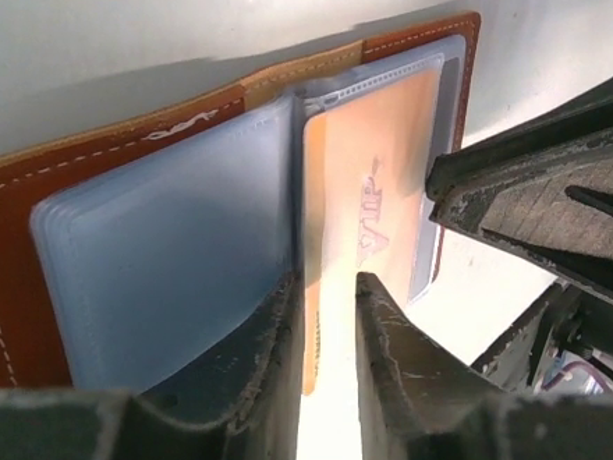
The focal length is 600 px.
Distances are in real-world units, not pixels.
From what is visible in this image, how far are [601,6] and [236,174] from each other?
0.818 ft

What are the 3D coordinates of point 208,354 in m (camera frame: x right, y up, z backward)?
(-0.015, -0.019, -0.094)

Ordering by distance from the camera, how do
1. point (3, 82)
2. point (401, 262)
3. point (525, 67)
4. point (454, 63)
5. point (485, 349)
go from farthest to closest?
point (485, 349)
point (525, 67)
point (401, 262)
point (454, 63)
point (3, 82)

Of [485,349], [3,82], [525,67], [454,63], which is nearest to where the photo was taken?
[3,82]

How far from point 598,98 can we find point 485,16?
49 mm

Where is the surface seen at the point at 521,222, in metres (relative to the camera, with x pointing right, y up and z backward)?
(0.062, 0.002, -0.170)

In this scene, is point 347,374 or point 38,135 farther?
point 347,374

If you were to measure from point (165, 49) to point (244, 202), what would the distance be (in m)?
0.04

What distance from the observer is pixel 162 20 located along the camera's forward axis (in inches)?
4.21

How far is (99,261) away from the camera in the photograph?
0.338ft

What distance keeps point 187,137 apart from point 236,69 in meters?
0.02

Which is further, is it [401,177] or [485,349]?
[485,349]

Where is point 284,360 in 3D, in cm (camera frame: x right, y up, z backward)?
(-0.3, -2.0, -9.5)

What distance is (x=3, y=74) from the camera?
9.0 cm

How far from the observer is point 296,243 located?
0.15m

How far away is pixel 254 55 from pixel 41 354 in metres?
0.07

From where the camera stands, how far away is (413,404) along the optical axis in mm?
70

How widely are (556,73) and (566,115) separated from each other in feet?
0.38

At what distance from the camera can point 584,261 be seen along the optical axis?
17.6cm

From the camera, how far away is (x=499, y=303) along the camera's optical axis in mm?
349

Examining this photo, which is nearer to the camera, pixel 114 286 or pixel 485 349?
pixel 114 286

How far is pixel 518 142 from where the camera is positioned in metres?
0.17

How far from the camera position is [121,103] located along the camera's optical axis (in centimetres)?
10.8
